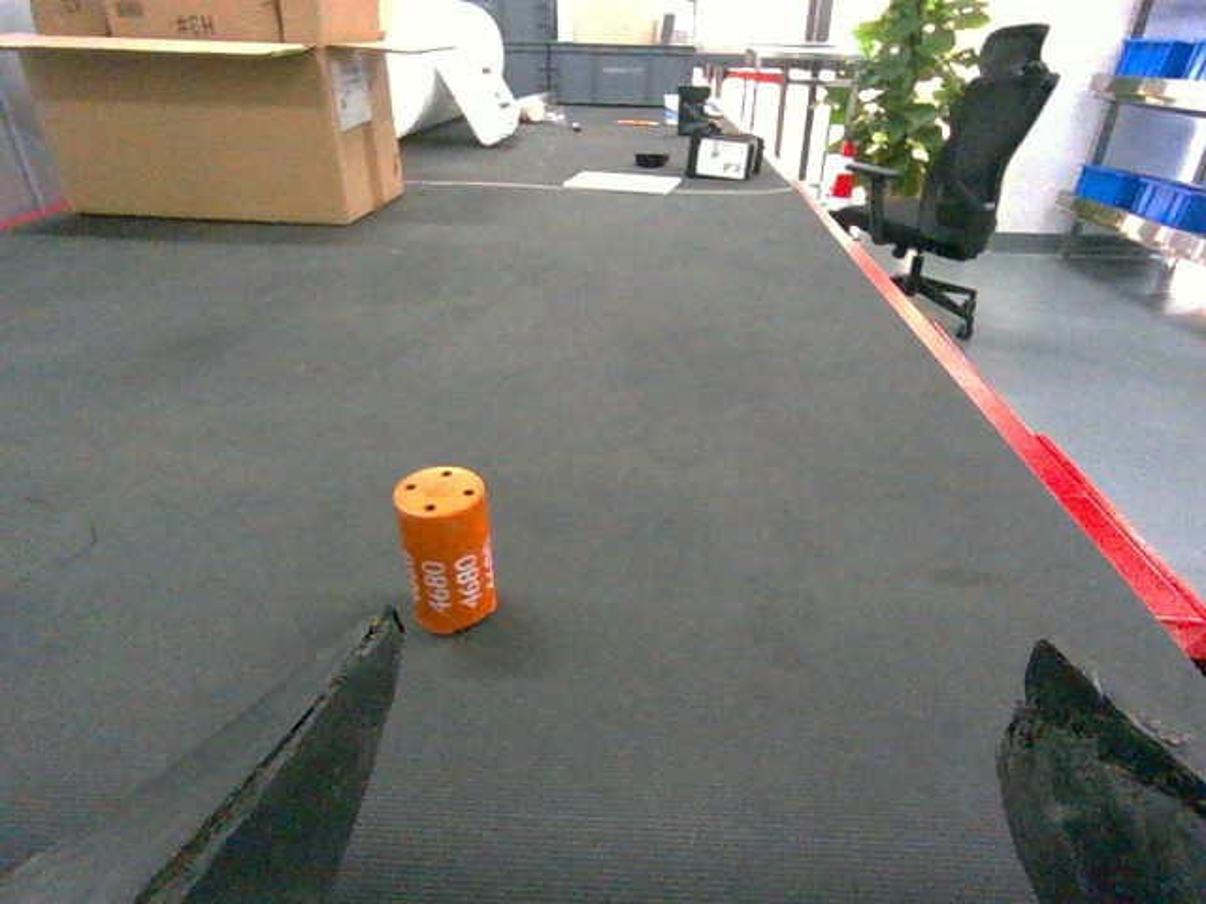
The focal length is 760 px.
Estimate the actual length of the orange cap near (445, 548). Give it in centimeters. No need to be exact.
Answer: 9 cm
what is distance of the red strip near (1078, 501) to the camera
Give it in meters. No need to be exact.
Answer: 0.55 m
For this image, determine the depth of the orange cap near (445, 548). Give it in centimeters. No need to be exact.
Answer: 38 cm
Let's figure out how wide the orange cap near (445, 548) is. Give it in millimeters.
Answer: 43 mm
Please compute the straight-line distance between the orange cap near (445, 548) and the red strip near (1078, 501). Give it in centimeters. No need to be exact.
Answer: 46 cm
